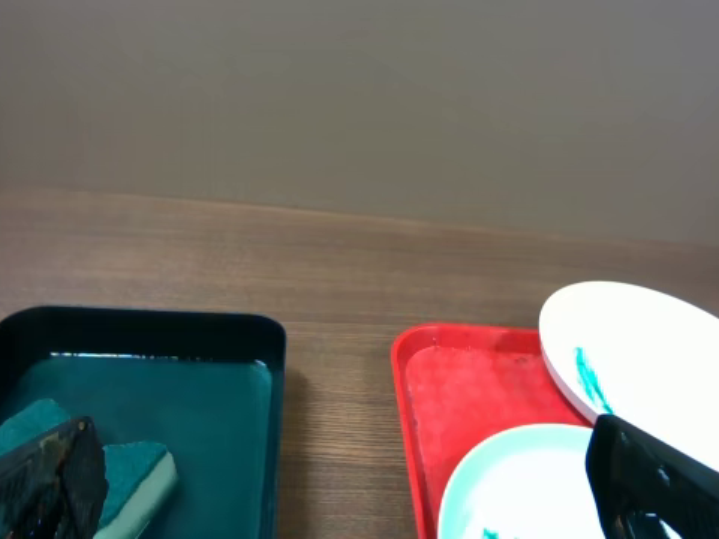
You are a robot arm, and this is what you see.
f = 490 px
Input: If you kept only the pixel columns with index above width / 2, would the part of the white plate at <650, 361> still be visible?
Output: yes
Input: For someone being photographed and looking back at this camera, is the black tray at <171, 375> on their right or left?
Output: right
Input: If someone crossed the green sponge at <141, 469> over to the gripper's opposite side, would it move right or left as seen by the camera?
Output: right
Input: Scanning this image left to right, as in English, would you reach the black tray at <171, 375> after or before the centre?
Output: before
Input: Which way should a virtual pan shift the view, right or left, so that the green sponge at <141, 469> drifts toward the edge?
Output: right
